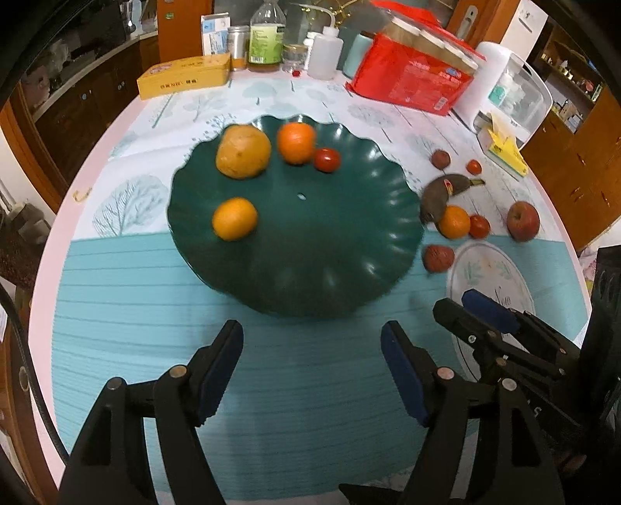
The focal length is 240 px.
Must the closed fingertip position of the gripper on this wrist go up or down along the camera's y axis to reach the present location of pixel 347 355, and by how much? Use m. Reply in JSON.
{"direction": "down", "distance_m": 0.036}

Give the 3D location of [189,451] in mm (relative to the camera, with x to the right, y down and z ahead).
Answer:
(-31, 49, 42)

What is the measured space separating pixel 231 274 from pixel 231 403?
9.5cm

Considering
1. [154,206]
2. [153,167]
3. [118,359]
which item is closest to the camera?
[118,359]

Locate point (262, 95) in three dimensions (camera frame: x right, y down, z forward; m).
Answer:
(-0.080, -0.284, 0.327)

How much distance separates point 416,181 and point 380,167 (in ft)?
0.223

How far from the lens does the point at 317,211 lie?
0.725ft

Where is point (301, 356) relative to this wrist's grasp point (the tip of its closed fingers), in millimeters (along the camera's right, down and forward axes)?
(-6, 33, 36)

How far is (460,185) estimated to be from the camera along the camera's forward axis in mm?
258

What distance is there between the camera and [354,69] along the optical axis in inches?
16.16

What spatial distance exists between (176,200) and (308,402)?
19.6 cm

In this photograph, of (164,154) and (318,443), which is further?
(164,154)

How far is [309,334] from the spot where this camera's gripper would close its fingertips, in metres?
0.049

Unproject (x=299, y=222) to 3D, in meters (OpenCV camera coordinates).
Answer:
(-0.009, -0.037, 0.212)

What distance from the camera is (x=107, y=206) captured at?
19.0 cm

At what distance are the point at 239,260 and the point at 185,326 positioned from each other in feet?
0.221

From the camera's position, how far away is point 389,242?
0.210m

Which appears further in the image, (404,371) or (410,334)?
(410,334)

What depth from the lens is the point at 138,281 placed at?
16.6 cm

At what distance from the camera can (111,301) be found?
0.500ft

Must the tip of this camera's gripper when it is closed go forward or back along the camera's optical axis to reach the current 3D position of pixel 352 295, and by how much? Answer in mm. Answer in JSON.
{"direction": "forward", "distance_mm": 40}

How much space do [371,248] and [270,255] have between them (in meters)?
0.090

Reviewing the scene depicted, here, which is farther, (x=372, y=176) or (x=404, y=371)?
(x=372, y=176)

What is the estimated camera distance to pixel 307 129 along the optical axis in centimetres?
21.7

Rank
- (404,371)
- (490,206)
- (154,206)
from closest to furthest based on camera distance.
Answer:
1. (404,371)
2. (154,206)
3. (490,206)

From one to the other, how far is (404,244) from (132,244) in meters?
0.253

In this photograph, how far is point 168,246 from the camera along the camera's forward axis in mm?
185
